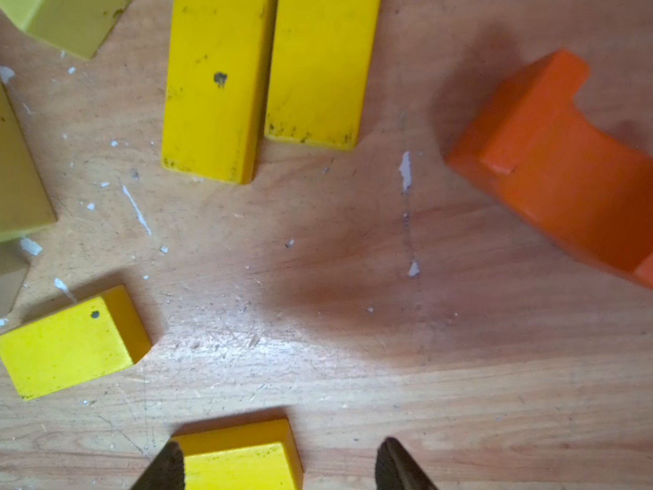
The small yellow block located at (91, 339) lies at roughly 137 millimeters from the camera.
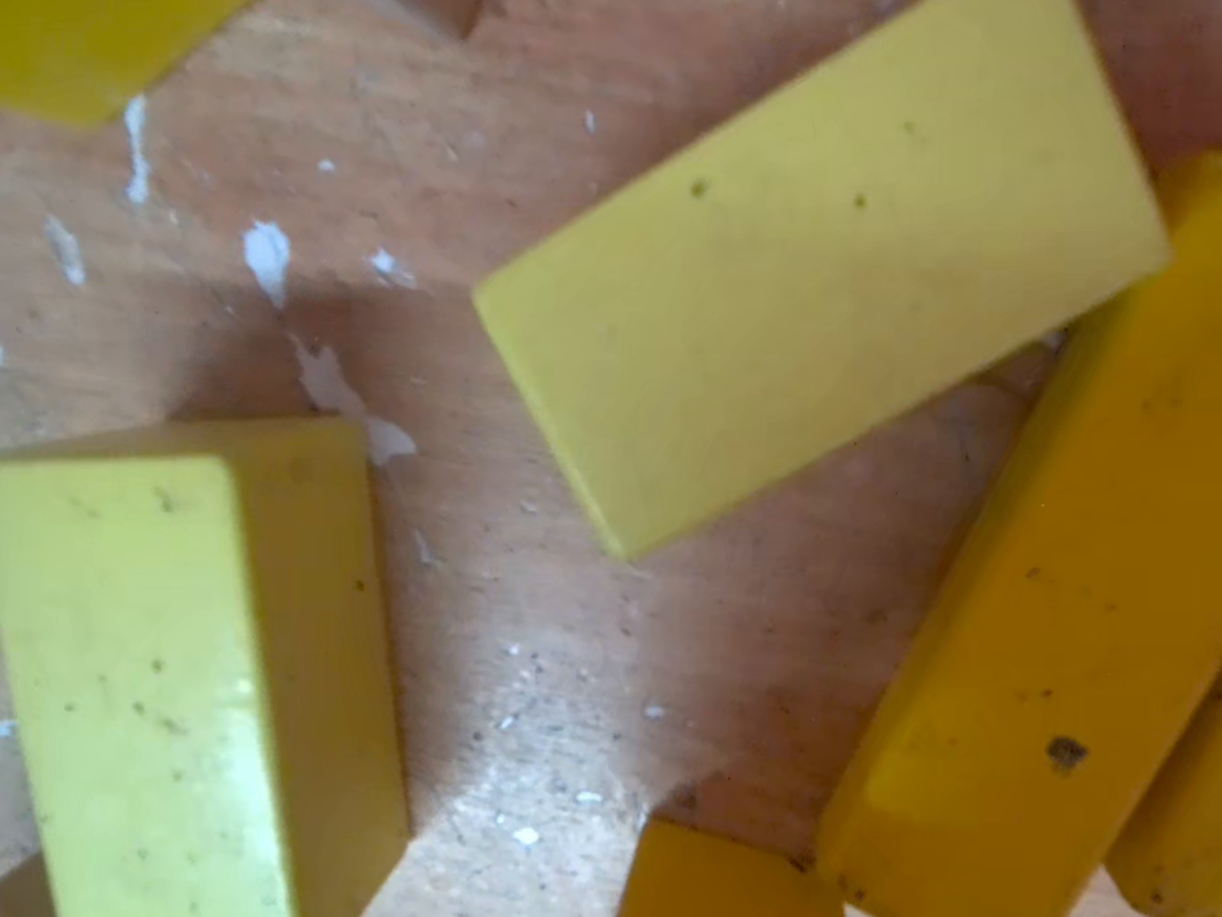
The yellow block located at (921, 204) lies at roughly 81 millimeters from the camera.
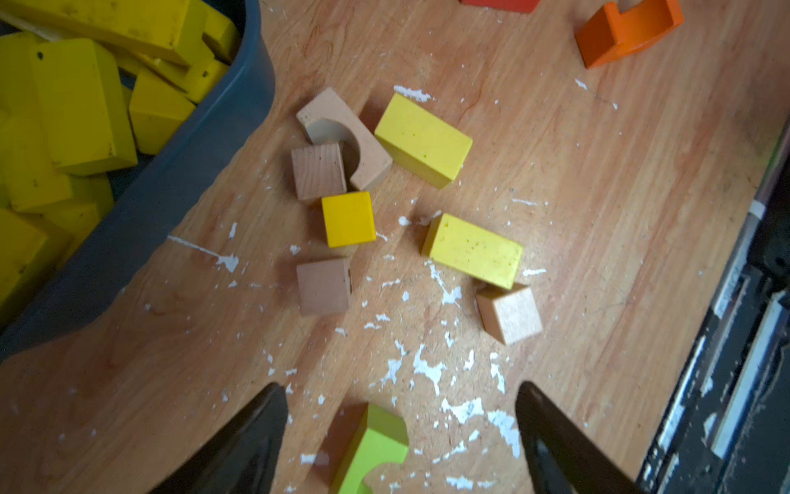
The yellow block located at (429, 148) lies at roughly 177 millimeters from the camera.
